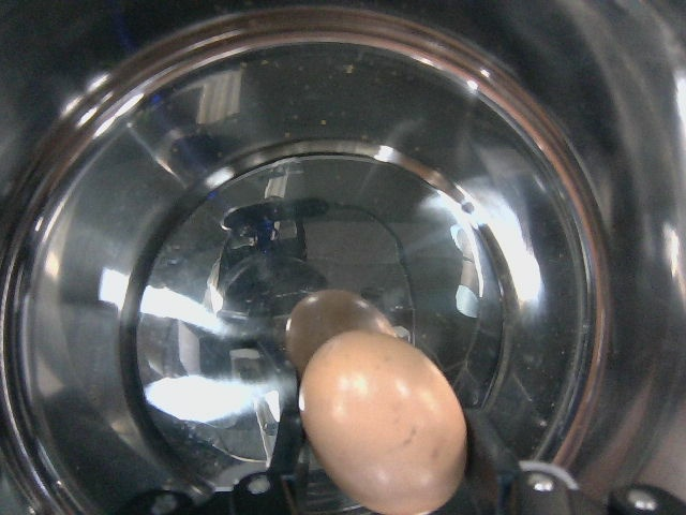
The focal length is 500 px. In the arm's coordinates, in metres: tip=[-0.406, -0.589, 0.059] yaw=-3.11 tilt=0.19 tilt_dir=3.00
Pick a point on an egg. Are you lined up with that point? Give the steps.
Egg: pixel (382, 413)
Where the gripper would land: (384, 437)
Error right in the picture ≈ -0.012 m
Error up in the picture ≈ 0.028 m
Picture right, in the arm's axes = (cos(yaw), sin(yaw)) = (cos(-3.11), sin(-3.11)) = (-1.000, -0.032)
Picture up, in the arm's axes = (-sin(yaw), cos(yaw)) = (0.032, -1.000)
Move = error right × picture right + error up × picture up = -0.012 × (-1.000, -0.032) + 0.028 × (0.032, -1.000) = (0.013, -0.028) m
Target = tip + move = (-0.406, -0.589) + (0.013, -0.028) = (-0.393, -0.617) m
Distance to move = √(0.013² + (-0.028)²) = 0.031 m
Lined up (within 0.02 m)? 0.031 ≥ 0.02, so no
